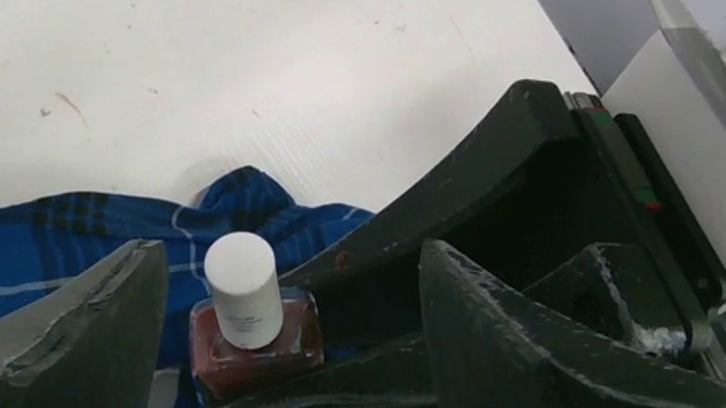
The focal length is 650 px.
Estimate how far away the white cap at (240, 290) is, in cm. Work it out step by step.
Actual size ~ 1.5 cm
Edges: (212, 295), (278, 285)
Size in the image = sqrt((278 - 212)**2 + (295 - 285)**2) = 67 px
Distance from the camera = focal length * actual size / size in the image = 650 * 1.5 / 67 = 14.6 cm
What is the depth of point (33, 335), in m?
0.088
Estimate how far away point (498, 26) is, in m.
0.626
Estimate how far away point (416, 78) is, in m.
0.547
